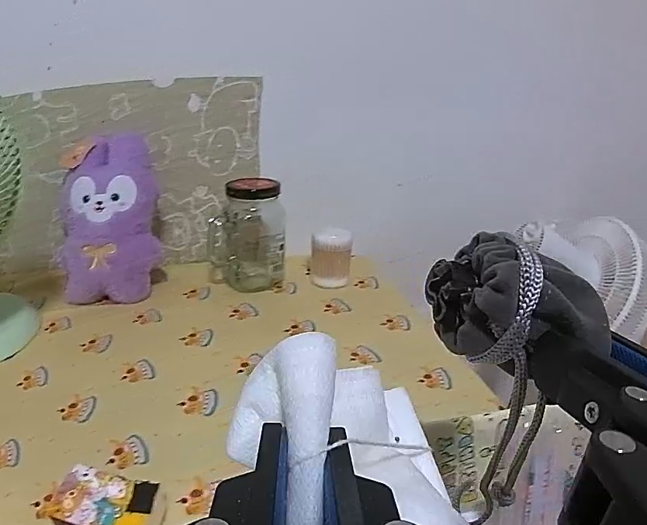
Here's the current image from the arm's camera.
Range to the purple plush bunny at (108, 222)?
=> Roughly 56 cm.
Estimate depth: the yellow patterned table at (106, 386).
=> Around 42 cm.
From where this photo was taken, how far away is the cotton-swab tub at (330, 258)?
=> 65 cm or so.
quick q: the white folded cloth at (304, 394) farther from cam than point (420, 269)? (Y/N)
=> N
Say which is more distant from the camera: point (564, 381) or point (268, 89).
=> Point (268, 89), I'd say.
